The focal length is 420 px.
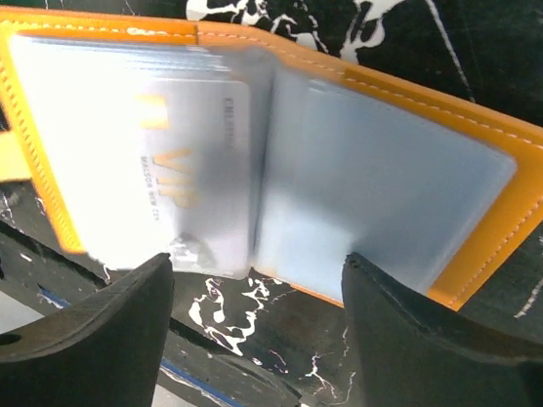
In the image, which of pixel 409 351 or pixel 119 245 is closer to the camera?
pixel 409 351

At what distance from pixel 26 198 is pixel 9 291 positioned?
21.6 centimetres

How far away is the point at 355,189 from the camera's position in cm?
12.0

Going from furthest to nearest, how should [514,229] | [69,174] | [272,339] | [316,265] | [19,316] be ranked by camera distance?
1. [19,316]
2. [272,339]
3. [316,265]
4. [69,174]
5. [514,229]

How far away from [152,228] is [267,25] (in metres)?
0.08

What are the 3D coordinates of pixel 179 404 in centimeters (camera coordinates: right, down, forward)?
(-8.8, 19.1, 39.8)

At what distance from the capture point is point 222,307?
0.23 m

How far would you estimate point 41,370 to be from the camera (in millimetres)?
60

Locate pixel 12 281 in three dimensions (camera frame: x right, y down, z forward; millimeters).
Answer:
(-242, 73, 387)

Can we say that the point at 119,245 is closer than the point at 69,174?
No

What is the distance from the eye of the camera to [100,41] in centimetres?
10.1

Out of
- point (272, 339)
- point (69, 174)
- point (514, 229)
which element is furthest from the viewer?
point (272, 339)

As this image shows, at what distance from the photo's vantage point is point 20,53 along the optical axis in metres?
0.10

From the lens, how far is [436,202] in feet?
0.36

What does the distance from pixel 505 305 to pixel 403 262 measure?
42 millimetres

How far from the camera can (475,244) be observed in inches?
4.55

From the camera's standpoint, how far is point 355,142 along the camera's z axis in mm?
109

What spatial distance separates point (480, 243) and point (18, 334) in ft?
0.36

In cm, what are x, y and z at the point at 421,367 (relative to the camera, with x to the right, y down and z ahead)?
(2.7, 3.0, 7.7)

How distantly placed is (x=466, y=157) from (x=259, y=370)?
0.23 metres

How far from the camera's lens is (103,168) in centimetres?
12.8

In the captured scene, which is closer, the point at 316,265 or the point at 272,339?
the point at 316,265
